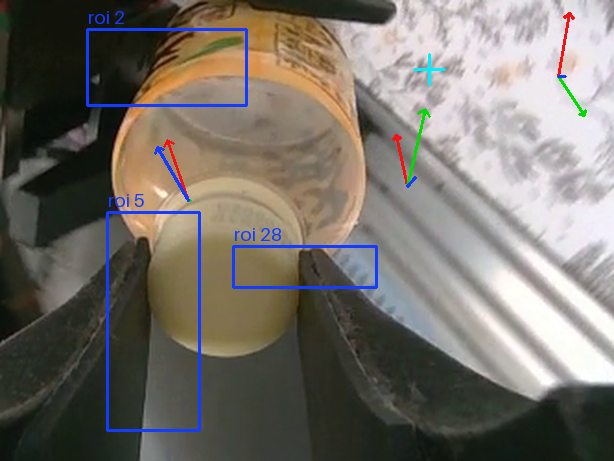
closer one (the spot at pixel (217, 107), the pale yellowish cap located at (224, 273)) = the pale yellowish cap located at (224, 273)
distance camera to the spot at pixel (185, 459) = 29 inches
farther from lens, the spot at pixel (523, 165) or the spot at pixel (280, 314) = the spot at pixel (523, 165)
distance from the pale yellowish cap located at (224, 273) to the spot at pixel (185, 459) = 25 inches
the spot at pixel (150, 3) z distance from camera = 10 inches
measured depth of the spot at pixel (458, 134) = 18 inches
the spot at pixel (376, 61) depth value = 20 inches
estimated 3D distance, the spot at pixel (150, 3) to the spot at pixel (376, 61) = 11 inches
